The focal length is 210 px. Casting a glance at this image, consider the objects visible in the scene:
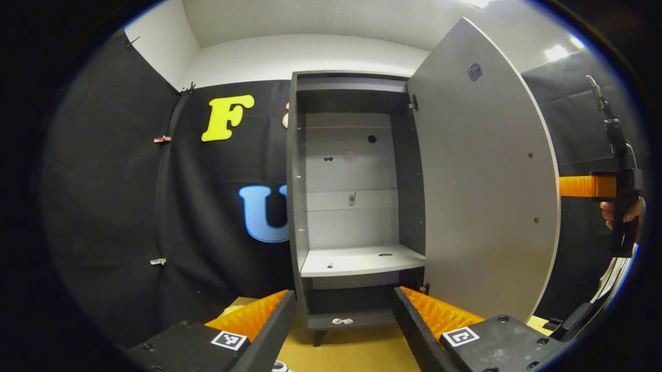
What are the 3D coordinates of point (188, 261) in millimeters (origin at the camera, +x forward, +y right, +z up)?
(812, -769, -438)

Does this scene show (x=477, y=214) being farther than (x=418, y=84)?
No

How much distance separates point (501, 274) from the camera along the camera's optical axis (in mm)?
209

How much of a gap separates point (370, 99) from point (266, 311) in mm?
718

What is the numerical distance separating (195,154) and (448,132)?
43.53 inches

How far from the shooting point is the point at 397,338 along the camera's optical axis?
46.2 centimetres

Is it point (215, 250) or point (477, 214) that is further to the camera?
point (215, 250)

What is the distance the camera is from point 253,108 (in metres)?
0.982

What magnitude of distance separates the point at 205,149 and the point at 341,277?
96.2 centimetres

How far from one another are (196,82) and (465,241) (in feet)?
5.402

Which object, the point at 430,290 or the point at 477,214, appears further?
the point at 430,290

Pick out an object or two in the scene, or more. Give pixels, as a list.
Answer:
- table (361, 364)

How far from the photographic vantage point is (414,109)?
0.533 metres

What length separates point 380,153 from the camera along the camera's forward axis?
2.649 feet

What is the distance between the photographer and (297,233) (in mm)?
478

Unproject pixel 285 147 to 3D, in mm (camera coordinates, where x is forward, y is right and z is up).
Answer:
(968, -224, 218)

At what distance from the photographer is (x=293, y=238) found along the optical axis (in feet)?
1.520

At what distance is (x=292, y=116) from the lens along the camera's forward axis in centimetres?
50.4
